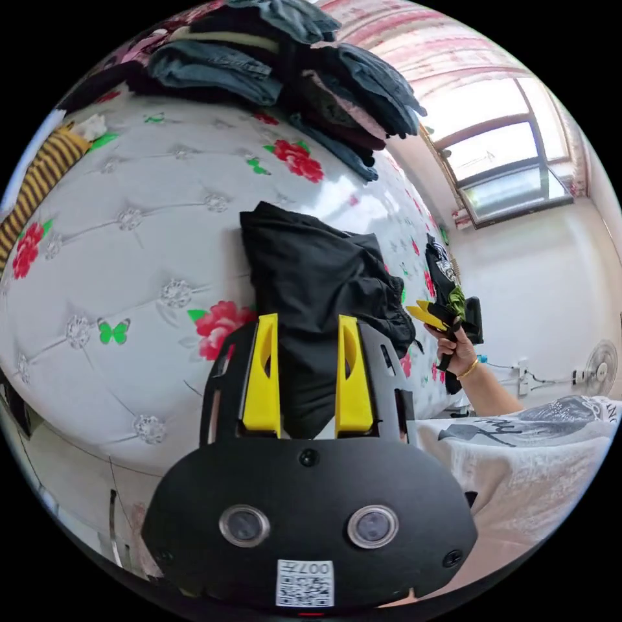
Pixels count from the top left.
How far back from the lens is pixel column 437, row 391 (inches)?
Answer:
29.0
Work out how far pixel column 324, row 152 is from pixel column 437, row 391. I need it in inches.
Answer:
43.9
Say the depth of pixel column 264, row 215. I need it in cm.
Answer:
22.5
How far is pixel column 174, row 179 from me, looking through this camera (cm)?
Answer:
17.7
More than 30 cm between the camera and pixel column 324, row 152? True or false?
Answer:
True
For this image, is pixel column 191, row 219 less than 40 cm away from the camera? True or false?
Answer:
True
